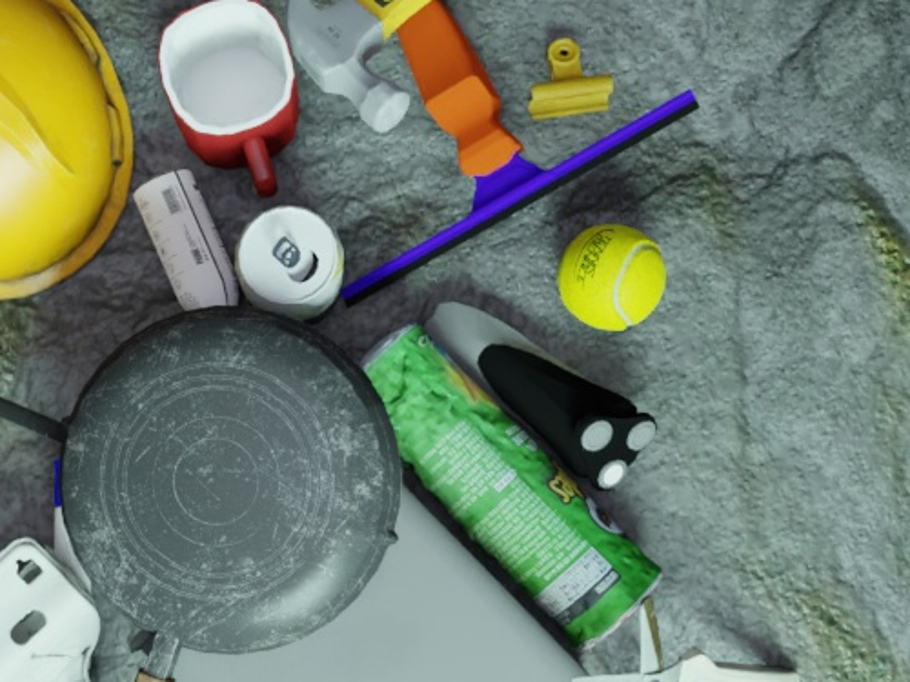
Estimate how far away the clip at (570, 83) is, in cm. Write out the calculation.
Opposite edges: (530, 88), (613, 88)
Physical size parallel to the image plane: about 5.3 cm
Size in the image = 613 - 530 = 83 px
Focal length: about 1670 px
Depth = focal length * physical size / size in the image = 1670 * 5.3 / 83 = 106.6 cm
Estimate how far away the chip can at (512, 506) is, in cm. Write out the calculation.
Opposite edges: (371, 353), (627, 617)
Physical size parallel to the image plane: about 22.8 cm
Size in the image = sqrt((627 - 371)^2 + (617 - 353)^2) = 368 px
Depth = focal length * physical size / size in the image = 1670 * 22.8 / 368 = 103.5 cm
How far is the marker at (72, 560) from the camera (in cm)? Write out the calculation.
Opposite edges: (52, 463), (96, 642)
Physical size parallel to the image plane: about 11.8 cm
Size in the image = sqrt((96 - 52)^2 + (642 - 463)^2) = 184 px
Depth = focal length * physical size / size in the image = 1670 * 11.8 / 184 = 107.1 cm
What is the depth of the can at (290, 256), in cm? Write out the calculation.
Opposite edges: (291, 205), (291, 318)
Physical size parallel to the image plane: about 6.9 cm
Size in the image = 318 - 205 = 113 px
Depth = focal length * physical size / size in the image = 1670 * 6.9 / 113 = 102.0 cm
